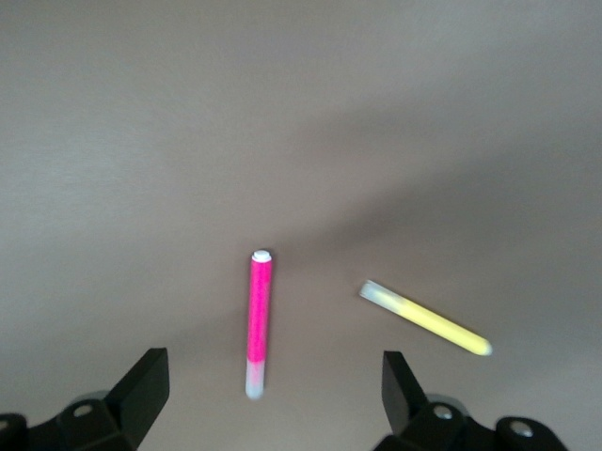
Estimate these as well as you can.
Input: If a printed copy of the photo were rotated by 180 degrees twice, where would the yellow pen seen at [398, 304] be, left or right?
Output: right
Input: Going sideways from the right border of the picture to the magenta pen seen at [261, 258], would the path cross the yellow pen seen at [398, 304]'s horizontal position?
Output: yes
